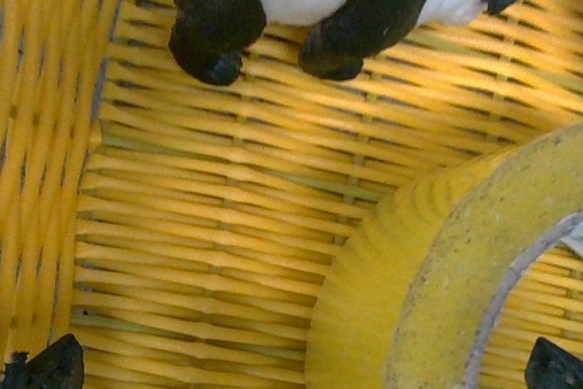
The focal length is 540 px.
Would the yellow basket at column 166, row 217 be right of centre in a horizontally flipped copy of this image?
Answer: Yes.
If every pixel's x were replaced by width minus x, which side would the tape at column 420, row 283 land on, right or left?
Answer: Left.
